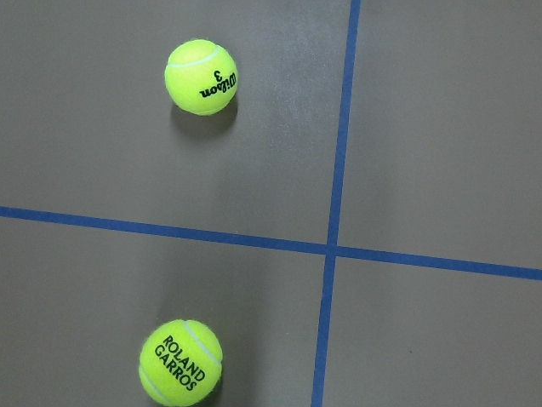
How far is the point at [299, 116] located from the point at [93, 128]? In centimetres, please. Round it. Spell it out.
twenty-two centimetres
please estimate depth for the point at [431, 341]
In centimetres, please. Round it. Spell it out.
thirty-seven centimetres
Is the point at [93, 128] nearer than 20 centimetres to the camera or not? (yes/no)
no
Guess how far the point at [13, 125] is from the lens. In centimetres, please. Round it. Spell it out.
forty-one centimetres
